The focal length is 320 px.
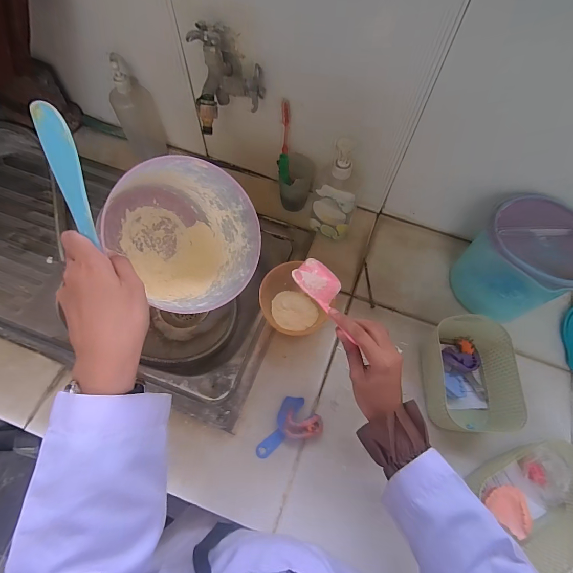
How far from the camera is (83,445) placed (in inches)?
9.34

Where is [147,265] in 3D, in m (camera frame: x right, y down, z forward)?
(-0.197, -0.027, 0.465)

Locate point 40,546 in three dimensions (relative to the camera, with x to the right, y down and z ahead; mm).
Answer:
(-176, 187, 220)

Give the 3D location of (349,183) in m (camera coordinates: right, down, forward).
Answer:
(0.107, -0.170, 0.551)

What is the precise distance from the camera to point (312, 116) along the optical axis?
597mm

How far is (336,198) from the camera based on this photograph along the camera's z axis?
0.554m

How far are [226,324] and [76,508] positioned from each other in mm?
467

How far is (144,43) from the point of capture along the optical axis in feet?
2.000

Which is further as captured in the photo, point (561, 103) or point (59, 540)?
point (561, 103)

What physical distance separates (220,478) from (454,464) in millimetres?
352

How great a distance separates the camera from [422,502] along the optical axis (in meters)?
0.312

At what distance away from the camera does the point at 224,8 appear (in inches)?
18.99

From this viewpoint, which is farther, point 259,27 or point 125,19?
point 125,19

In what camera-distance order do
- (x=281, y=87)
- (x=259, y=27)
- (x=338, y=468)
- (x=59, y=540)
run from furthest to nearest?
1. (x=281, y=87)
2. (x=259, y=27)
3. (x=338, y=468)
4. (x=59, y=540)

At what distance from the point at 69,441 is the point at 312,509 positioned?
1.132 ft

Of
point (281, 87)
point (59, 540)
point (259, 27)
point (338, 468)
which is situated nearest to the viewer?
point (59, 540)

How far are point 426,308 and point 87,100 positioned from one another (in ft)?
2.703

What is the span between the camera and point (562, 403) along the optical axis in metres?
0.511

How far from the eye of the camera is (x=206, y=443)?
18.23 inches

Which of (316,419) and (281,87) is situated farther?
(281,87)

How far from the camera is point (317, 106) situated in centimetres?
58.8

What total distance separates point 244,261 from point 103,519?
0.287 meters

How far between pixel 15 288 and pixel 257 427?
50.6 centimetres
